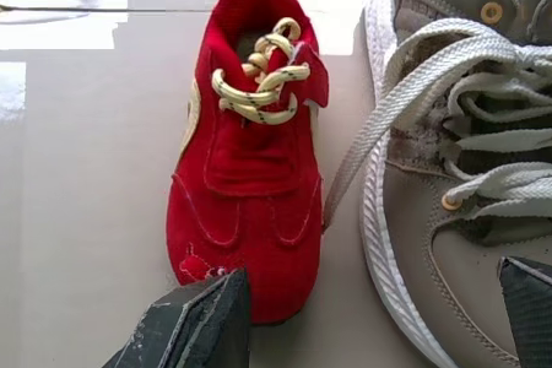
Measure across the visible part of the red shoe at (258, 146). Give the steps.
Actual size ≈ 5.9 cm
Opposite edges: (186, 141), (314, 151)
Size in the image = sqrt((314 - 186)^2 + (151 - 141)^2) = 128 px
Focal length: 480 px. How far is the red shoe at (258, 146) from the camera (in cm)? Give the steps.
Distance from the camera = focal length * actual size / size in the image = 480 * 5.9 / 128 = 22.1 cm
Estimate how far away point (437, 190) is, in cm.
21.3
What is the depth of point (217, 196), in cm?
20.5
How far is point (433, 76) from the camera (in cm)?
18.9
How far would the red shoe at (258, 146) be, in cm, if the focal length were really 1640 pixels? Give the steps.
Distance from the camera = focal length * actual size / size in the image = 1640 * 5.9 / 128 = 75.6 cm
